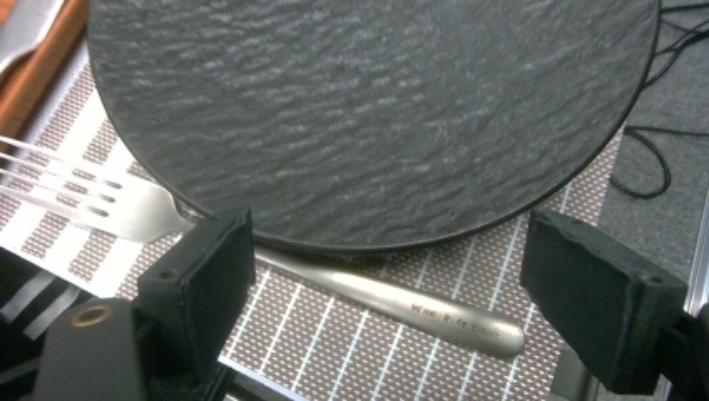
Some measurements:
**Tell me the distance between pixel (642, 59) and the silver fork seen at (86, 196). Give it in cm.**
20.8 centimeters

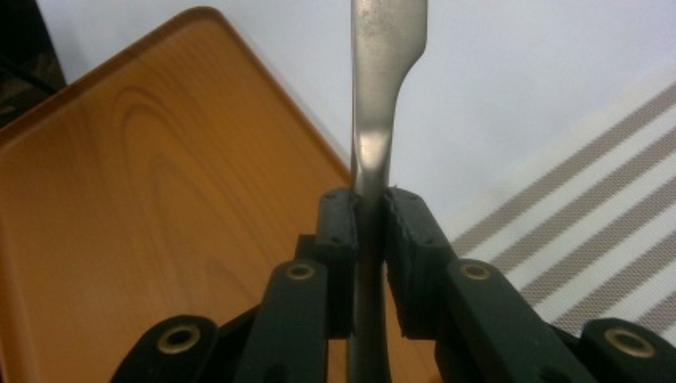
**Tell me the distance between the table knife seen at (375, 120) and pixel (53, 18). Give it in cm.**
46.6 centimeters

